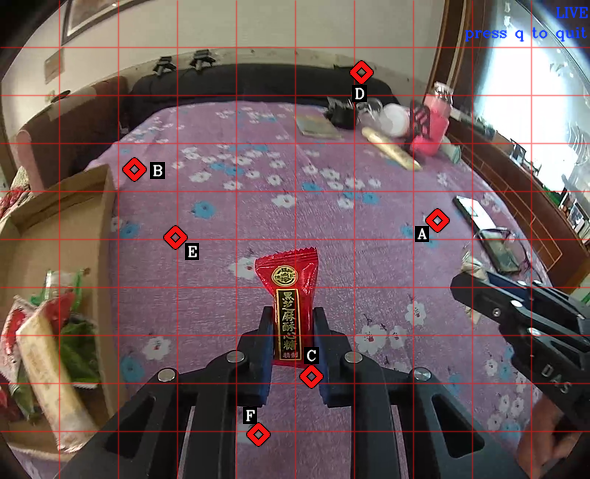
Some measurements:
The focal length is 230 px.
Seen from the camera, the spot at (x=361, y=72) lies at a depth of 118.3 cm.
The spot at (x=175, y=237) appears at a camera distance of 19.0 cm.
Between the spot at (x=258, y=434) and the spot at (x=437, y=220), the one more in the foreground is the spot at (x=258, y=434).
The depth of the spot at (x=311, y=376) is 13.0 cm.
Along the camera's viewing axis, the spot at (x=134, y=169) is 25.8 cm out.
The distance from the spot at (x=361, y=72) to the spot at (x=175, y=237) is 174.4 cm.
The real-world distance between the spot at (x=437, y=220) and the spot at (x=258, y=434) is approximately 31.0 cm.
